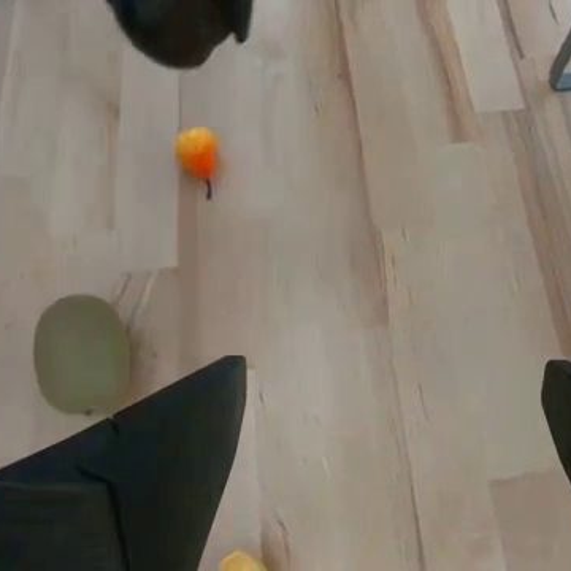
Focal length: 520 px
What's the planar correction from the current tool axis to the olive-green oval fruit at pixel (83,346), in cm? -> Shift 16.8 centimeters to the left and 7.8 centimeters down.
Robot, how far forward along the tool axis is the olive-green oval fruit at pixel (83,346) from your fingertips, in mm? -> The olive-green oval fruit at pixel (83,346): 167 millimeters.
